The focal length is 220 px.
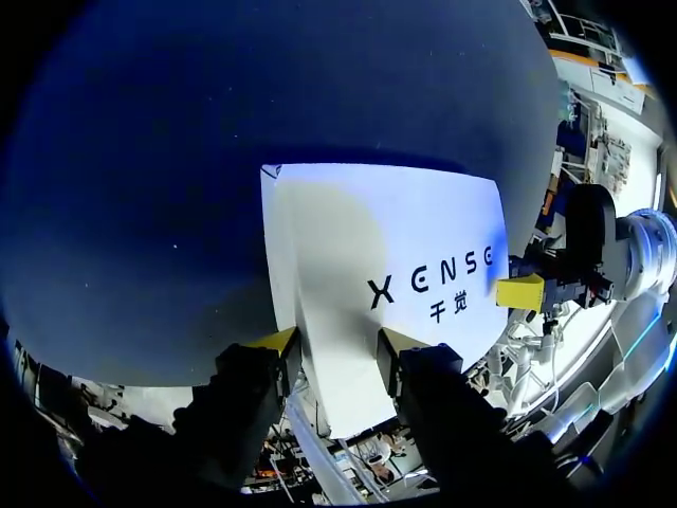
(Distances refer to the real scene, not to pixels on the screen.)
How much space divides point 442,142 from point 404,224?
0.370 feet

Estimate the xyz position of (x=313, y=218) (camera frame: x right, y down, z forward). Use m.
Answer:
(-0.012, -0.014, 0.103)

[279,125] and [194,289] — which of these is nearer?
[279,125]

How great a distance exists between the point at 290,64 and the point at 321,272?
0.123 meters

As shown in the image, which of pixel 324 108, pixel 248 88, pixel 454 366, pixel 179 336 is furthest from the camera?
pixel 179 336

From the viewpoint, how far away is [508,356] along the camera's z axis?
135.7 centimetres

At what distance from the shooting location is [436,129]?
16.4cm

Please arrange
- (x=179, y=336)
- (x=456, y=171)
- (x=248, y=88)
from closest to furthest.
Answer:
(x=248, y=88) < (x=179, y=336) < (x=456, y=171)

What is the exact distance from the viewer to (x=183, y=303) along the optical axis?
0.138 metres

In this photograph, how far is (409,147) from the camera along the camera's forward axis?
162mm

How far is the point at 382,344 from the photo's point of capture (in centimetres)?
10.4

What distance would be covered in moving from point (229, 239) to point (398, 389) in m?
0.130

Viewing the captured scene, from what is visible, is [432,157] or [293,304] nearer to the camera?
[293,304]

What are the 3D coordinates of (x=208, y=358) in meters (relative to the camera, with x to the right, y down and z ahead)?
(-0.130, 0.108, 0.174)

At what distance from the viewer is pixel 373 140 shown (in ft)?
0.480

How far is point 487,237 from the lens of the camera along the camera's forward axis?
165 millimetres

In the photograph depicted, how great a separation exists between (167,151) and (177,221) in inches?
1.75

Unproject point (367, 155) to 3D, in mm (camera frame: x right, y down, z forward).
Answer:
(20, -67, 150)

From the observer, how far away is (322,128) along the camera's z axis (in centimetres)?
12.7

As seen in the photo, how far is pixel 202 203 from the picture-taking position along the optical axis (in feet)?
0.382

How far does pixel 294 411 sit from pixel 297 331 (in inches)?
38.97

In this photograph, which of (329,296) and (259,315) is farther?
(259,315)

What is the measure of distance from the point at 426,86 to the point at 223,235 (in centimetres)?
19.4
